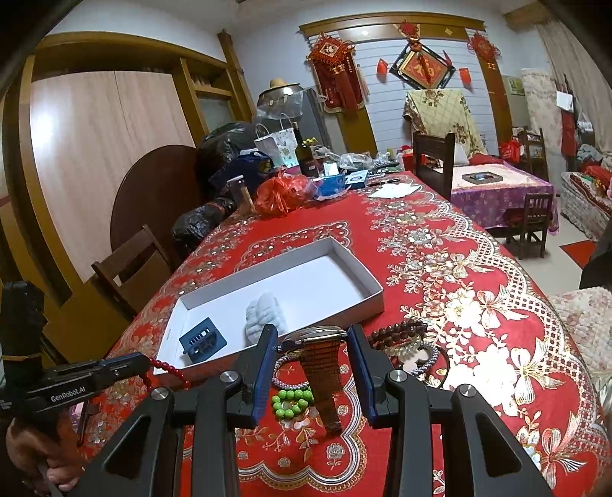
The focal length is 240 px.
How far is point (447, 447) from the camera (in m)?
0.055
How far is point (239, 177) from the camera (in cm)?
88.4
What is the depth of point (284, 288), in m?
0.416
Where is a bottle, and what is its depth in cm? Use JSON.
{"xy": [306, 163], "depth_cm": 101.4}
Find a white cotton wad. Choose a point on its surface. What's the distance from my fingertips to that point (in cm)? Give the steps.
Where the fingertips would meet: pixel (309, 336), depth ≈ 12.9 cm
White cotton wad: pixel (264, 311), depth ≈ 29.8 cm
Ahead = object depth - fingertip depth = 29.8 - 12.9 = 16.9 cm
Right of the fingertips ≈ -5.7 cm
Down from the fingertips ≈ 1.4 cm
Straight-line distance = sqrt(ahead^2 + right^2 + down^2) = sqrt(16.9^2 + (-5.7)^2 + 1.4^2) = 17.9 cm
